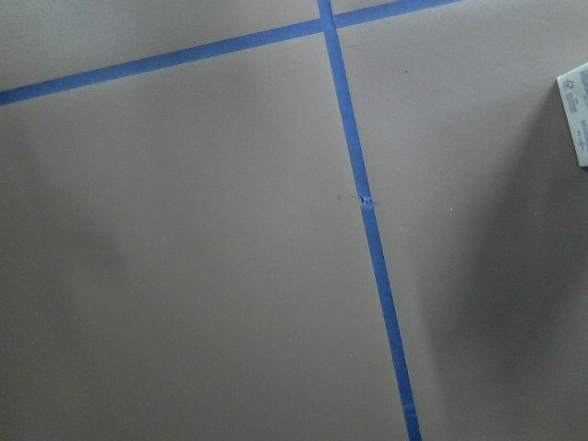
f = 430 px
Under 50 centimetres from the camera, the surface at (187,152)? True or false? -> True.
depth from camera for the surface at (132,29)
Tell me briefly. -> Close to 31.2 centimetres.
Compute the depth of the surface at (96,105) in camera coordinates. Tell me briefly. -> About 31.6 centimetres.
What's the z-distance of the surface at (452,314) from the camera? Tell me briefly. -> That's 32.7 centimetres.
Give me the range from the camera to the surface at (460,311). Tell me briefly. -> 32.7 centimetres, roughly.
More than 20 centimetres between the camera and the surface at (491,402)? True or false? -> True.
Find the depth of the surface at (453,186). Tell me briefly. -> Roughly 32.0 centimetres from the viewpoint.
